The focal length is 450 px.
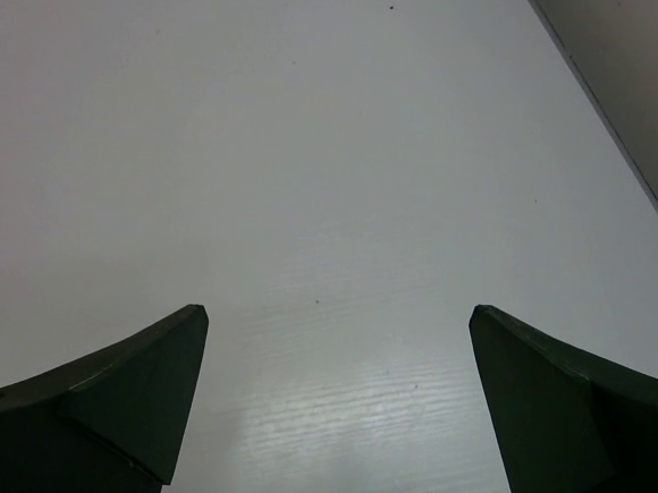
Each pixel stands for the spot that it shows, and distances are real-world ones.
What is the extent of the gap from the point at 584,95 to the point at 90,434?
1.668 feet

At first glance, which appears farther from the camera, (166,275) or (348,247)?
(348,247)

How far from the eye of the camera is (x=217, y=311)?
0.291 meters

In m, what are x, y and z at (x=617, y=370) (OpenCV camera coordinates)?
(0.059, 0.025, 0.088)

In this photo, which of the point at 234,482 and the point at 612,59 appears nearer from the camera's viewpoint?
the point at 234,482

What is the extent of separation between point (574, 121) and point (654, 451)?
43.4 centimetres

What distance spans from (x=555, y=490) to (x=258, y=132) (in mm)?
327

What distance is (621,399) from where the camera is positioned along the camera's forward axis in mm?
69

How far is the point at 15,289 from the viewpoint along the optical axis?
282 mm

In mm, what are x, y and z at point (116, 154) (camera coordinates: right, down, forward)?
(-159, -69, 338)

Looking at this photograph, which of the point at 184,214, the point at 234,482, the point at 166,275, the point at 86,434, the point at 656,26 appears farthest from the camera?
the point at 656,26

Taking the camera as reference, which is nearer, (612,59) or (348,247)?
(348,247)

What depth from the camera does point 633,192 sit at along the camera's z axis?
0.389m

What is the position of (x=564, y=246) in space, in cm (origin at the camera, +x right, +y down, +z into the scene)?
(18.9, 0.0, 35.0)

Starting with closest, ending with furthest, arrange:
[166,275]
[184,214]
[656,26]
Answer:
1. [166,275]
2. [184,214]
3. [656,26]

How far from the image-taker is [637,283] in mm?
342

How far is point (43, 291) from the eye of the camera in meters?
0.284

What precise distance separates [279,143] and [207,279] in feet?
0.421

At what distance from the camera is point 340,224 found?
1.092ft

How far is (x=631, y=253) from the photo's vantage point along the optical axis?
356 millimetres

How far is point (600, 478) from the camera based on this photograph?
2.90 inches

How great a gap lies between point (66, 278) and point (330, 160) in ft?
0.671

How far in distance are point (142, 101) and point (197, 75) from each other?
5.3cm
